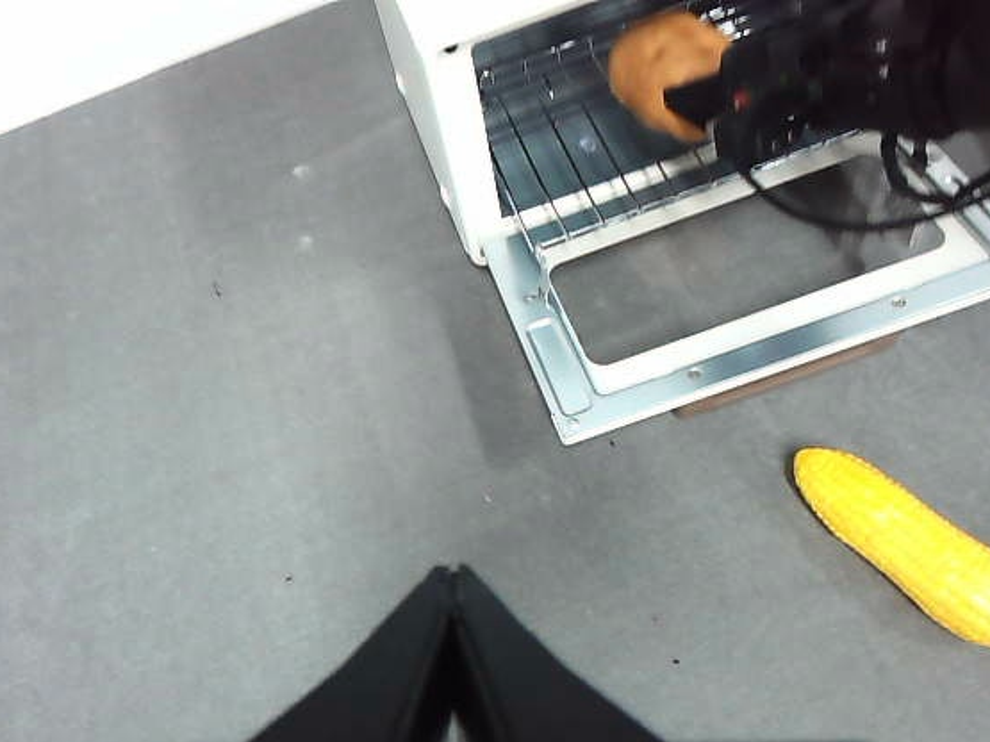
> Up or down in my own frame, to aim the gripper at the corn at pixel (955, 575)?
down
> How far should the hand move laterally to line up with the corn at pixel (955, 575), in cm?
24.4 centimetres to the right
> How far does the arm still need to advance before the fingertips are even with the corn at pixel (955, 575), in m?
about 0.241 metres
